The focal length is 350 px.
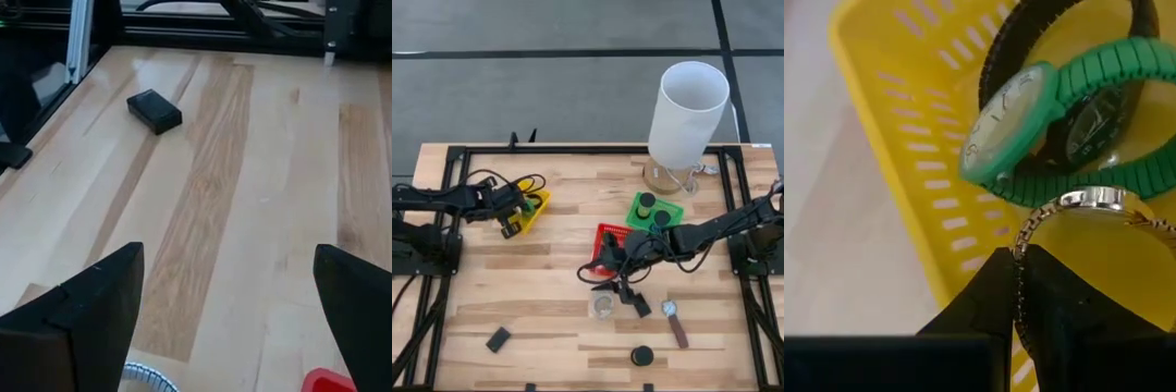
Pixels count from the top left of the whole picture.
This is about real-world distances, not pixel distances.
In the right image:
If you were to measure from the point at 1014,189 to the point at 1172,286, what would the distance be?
0.066 meters

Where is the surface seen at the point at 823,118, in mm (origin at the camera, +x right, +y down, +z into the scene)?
(-80, -40, 183)

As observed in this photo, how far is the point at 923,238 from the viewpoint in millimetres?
98

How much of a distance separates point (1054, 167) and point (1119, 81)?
0.124ft

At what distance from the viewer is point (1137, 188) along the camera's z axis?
0.382ft

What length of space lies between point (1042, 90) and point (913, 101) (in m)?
0.050

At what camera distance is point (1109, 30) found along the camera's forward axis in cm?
13.2

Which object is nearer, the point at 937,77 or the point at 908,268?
the point at 937,77

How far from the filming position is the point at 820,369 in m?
0.035

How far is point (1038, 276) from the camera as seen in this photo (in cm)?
8.3

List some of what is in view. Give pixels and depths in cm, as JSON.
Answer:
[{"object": "gold watch", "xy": [1128, 235], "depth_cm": 12.7}]

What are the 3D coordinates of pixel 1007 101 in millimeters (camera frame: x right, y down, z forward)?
(8, -27, 102)

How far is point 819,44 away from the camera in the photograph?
7.32 inches

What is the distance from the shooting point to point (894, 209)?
0.165m

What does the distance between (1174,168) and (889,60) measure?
10.1 centimetres

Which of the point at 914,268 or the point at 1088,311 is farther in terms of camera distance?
the point at 914,268

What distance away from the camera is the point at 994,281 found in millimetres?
80
